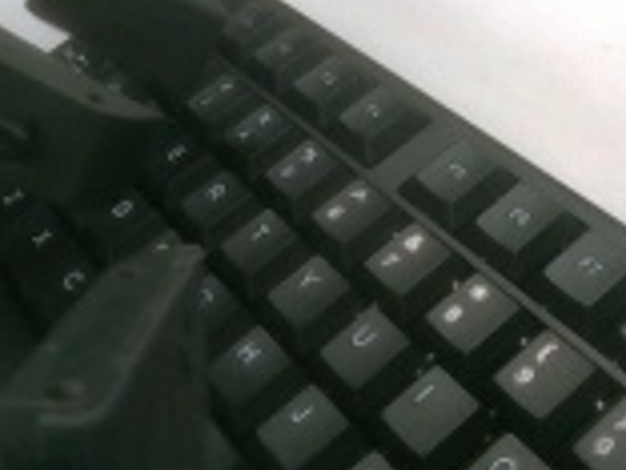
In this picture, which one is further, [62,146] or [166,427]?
[62,146]

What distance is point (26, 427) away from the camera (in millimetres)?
71

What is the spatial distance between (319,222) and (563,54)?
0.303 ft

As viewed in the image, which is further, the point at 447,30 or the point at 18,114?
the point at 447,30

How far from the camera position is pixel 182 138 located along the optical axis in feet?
0.720

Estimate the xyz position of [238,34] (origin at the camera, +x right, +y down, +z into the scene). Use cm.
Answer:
(-2.0, -5.4, 23.9)

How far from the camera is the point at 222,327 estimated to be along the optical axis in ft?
0.590

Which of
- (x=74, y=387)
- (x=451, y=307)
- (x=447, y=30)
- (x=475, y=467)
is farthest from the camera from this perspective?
(x=447, y=30)

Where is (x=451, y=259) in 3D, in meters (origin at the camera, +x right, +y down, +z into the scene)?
(0.028, 0.005, 0.172)

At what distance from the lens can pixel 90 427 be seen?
0.069m

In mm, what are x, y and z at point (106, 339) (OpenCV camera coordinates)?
(-19, 10, 81)

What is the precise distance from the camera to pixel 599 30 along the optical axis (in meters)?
0.234

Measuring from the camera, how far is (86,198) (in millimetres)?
166

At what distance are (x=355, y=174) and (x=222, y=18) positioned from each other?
0.155ft

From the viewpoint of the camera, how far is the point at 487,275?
0.171 meters

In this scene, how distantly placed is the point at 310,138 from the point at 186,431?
12.3cm

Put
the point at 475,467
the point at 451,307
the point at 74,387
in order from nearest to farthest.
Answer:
the point at 74,387, the point at 475,467, the point at 451,307

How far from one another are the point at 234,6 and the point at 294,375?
5.03 inches

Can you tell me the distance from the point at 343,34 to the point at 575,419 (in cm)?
15.3

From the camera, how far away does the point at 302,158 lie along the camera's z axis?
20.1cm

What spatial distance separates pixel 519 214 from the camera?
173 mm

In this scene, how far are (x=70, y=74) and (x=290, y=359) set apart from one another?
6.6 cm
